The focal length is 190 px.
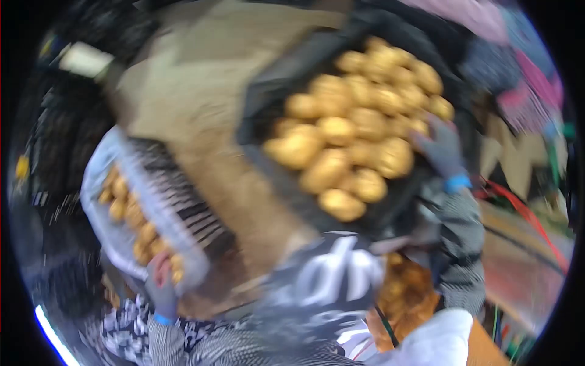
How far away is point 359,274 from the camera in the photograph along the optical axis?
155 millimetres

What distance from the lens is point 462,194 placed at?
0.235 m

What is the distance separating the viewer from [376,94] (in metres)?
0.361

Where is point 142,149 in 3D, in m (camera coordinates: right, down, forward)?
(-0.475, -0.116, 0.426)

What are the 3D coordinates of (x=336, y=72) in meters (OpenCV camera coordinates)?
(0.088, -0.252, 0.352)

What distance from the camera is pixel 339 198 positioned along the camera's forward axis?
1.134ft

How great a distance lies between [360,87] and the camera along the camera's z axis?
365mm

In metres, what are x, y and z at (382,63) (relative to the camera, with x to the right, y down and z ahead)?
(0.208, -0.297, 0.347)

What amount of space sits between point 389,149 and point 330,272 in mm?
298

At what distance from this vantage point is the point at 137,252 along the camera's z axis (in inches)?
18.16

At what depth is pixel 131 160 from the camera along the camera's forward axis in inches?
14.19

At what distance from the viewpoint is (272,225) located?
61.4cm

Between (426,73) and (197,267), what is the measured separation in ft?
2.415

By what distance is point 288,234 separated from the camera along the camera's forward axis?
2.006ft
